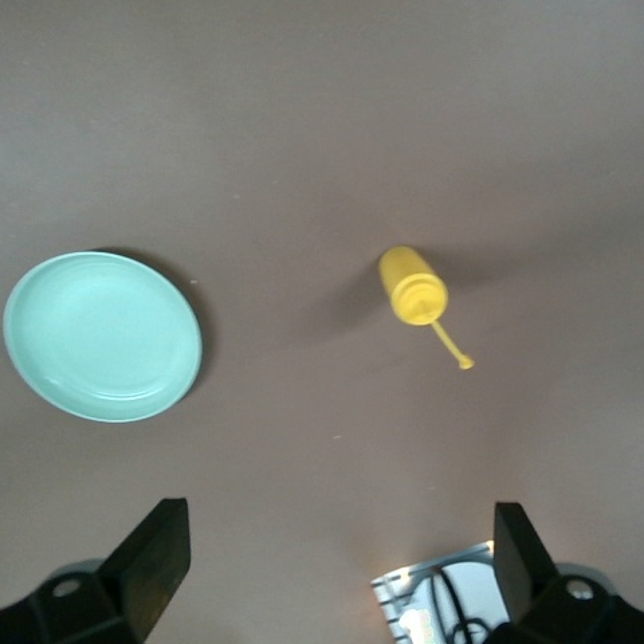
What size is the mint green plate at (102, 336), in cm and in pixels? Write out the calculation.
Actual size ≈ 20.4 cm
Opposite edges: (4, 337), (200, 337)
Size in pixels = 200 - 4 = 196 px
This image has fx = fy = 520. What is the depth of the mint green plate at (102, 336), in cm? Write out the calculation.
Depth = focal length * actual size / size in pixels = 520 * 20.4 / 196 = 54.1 cm
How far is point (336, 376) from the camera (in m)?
0.628
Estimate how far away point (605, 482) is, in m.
0.724
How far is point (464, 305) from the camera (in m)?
0.613
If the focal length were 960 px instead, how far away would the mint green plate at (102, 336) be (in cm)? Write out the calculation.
Depth = focal length * actual size / size in pixels = 960 * 20.4 / 196 = 99.9 cm
